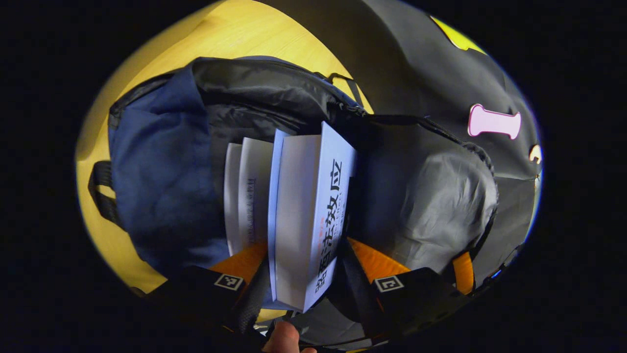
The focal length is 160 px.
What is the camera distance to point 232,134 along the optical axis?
12.8 cm

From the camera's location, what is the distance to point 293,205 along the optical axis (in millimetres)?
79

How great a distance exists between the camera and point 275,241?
0.280 ft

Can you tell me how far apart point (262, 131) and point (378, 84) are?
1.386 feet

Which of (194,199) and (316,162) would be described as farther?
(194,199)

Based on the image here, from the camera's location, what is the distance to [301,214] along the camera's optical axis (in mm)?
77

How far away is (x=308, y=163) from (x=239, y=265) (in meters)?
0.083

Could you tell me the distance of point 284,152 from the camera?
7.9 cm

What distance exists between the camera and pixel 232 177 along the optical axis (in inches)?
4.90

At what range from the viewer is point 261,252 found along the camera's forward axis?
3.96 inches

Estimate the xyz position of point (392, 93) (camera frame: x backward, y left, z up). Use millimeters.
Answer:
(-370, -246, 301)

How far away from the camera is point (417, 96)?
1.062 feet

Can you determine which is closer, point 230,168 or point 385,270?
point 385,270

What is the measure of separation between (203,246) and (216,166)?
0.095 metres

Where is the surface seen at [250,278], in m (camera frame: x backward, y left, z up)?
(-0.062, 0.034, -0.061)

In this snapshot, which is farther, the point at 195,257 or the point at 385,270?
the point at 195,257

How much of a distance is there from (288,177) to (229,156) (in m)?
0.080

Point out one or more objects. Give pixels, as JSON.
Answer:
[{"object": "tabletop", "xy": [235, 34]}, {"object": "schoolbag", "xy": [162, 171]}]
